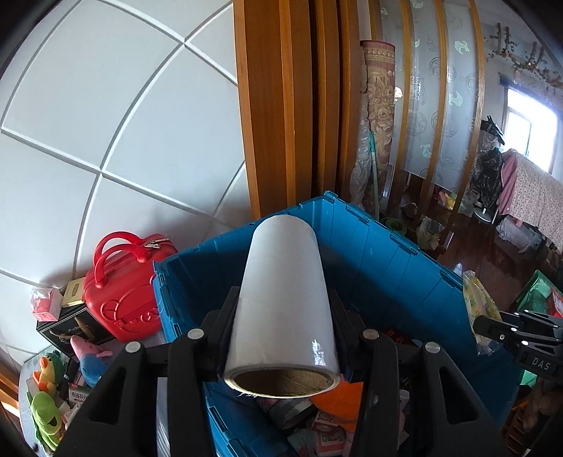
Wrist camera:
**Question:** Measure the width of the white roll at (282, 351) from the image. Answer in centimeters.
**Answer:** Approximately 4.1 cm

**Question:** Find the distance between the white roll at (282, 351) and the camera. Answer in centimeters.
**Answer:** Approximately 6.4 cm

